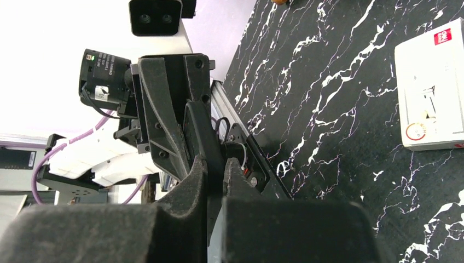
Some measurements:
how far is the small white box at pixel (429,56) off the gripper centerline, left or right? 7.8 inches to the right
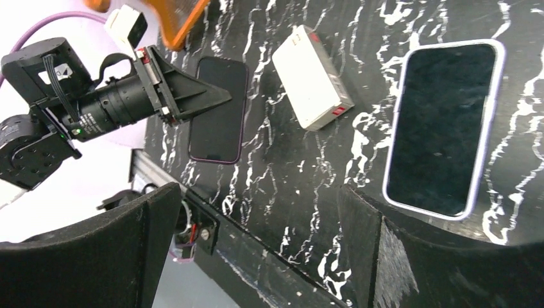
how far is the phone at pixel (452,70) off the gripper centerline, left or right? 6.4 inches to the right
